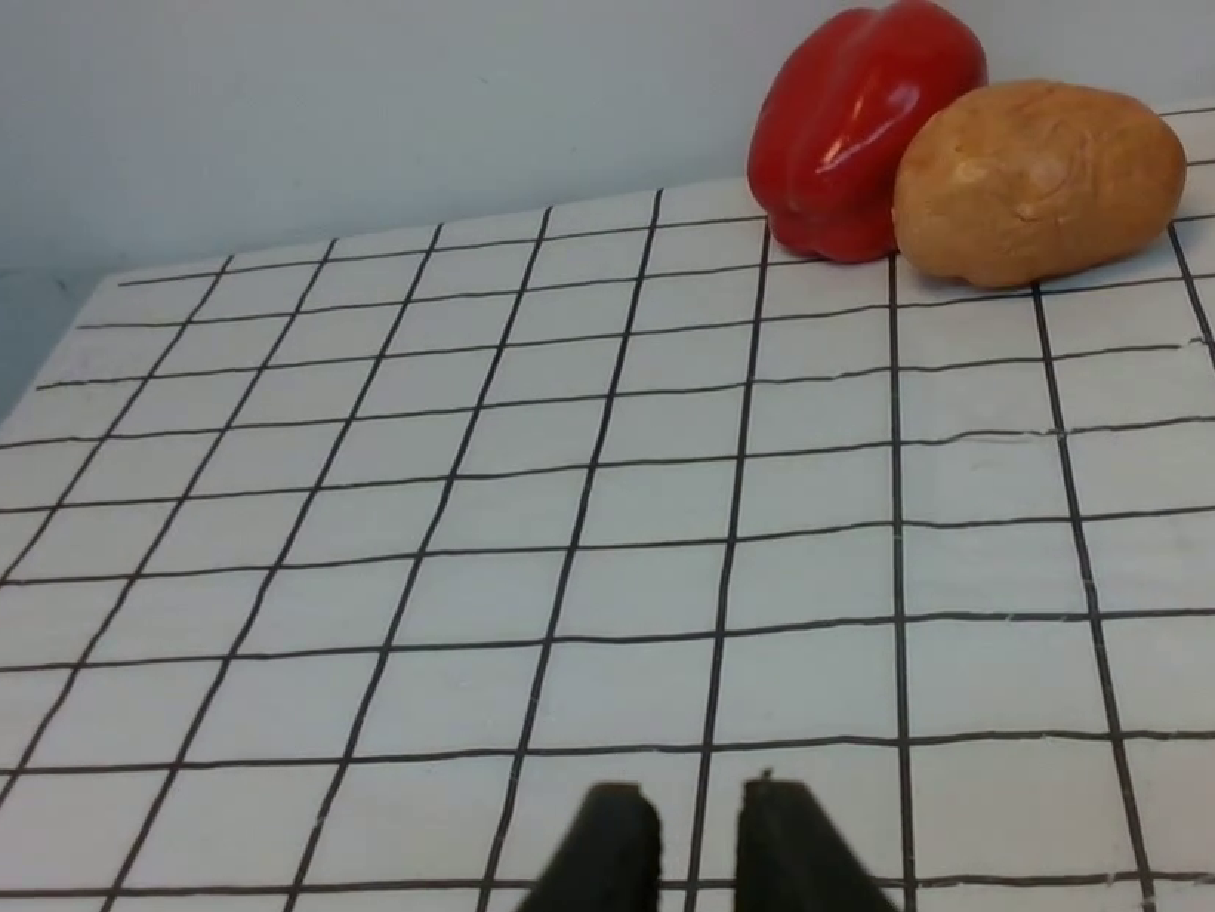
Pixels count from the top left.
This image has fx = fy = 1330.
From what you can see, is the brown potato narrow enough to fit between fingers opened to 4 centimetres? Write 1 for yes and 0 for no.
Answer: 0
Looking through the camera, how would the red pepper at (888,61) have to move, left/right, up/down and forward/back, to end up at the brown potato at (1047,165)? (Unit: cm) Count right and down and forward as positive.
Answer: +4.2, +4.5, -3.6
